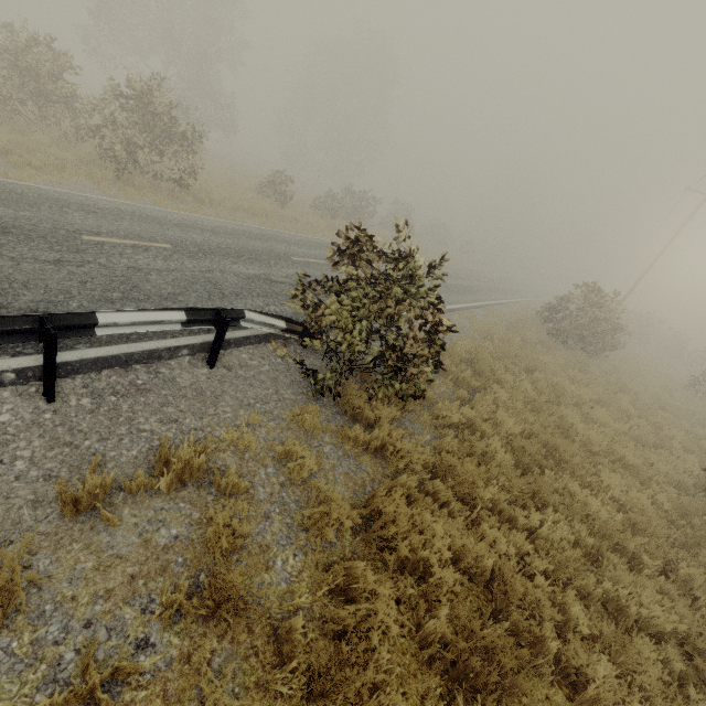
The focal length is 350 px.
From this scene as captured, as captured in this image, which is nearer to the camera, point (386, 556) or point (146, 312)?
point (386, 556)

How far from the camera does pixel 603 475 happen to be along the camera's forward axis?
6.50m

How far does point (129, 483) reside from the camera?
3.32 m

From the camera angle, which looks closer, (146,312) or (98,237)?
(146,312)

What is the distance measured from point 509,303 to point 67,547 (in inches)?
1049

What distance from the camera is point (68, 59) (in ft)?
44.2

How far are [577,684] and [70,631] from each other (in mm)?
4533

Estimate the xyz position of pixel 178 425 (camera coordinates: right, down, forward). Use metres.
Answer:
(-2.05, 0.85, 4.14)

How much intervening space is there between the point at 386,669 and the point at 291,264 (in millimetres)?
9941

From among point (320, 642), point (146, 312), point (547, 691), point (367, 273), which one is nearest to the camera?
point (320, 642)

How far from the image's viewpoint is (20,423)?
341 centimetres

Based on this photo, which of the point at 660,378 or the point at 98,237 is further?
the point at 660,378

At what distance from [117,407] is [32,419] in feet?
2.36

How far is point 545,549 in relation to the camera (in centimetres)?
470

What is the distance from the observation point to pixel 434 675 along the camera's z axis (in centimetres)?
306

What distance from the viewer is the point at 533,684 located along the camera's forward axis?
3.37 meters

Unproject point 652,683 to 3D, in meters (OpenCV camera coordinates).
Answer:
(2.94, 3.24, 3.47)

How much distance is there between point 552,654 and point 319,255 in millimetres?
12649

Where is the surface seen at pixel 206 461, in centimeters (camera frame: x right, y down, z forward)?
(-160, 119, 386)

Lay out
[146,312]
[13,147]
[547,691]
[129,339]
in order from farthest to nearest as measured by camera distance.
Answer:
[13,147]
[129,339]
[146,312]
[547,691]

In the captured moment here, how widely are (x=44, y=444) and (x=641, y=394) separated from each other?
1814 centimetres

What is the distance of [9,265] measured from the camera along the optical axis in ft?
16.8

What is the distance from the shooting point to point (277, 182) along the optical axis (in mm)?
21109
